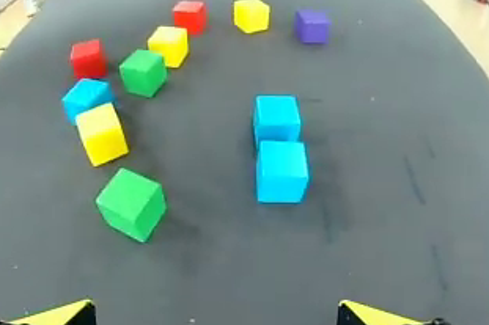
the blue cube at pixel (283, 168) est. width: 33 mm
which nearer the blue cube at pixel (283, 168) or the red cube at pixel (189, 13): the blue cube
